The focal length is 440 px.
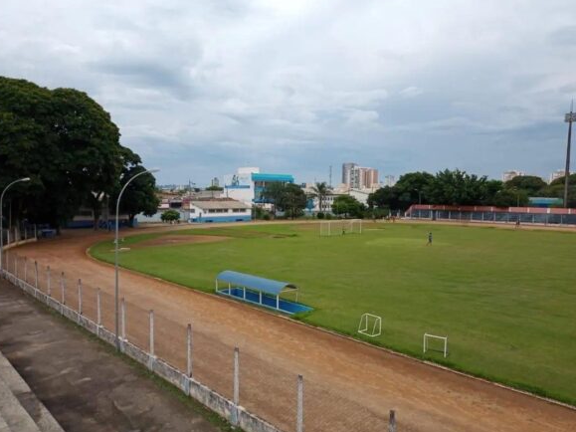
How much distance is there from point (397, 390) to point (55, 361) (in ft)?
34.7

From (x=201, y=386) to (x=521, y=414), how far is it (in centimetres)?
800

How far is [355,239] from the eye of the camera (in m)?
51.3

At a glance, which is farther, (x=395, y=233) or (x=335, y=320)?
(x=395, y=233)

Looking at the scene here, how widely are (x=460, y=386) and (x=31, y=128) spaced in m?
40.3

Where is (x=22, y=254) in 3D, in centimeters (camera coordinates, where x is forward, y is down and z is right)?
(3731, 330, -2284)

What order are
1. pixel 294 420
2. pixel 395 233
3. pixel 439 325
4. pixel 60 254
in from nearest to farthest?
1. pixel 294 420
2. pixel 439 325
3. pixel 60 254
4. pixel 395 233

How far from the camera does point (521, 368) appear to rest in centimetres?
1330

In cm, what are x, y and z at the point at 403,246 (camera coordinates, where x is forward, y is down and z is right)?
(4354, 304, 1152)

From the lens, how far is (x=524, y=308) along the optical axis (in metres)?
19.9

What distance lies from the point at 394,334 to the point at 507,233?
167 ft

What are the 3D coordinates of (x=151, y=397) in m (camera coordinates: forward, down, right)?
(11.45, 4.79, -3.59)

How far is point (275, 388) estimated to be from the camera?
11661mm

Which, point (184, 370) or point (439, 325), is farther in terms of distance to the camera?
point (439, 325)

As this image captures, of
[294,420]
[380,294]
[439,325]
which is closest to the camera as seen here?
[294,420]

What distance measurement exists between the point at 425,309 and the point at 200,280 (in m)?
13.5

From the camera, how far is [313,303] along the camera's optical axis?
21.1m

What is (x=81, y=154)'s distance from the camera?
41856 mm

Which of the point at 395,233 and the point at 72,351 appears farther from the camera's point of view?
the point at 395,233

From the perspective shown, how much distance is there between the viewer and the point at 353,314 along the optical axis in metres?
19.0

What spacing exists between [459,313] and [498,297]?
13.8 ft

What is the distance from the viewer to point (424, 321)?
707 inches

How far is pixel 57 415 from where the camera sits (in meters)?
10.6
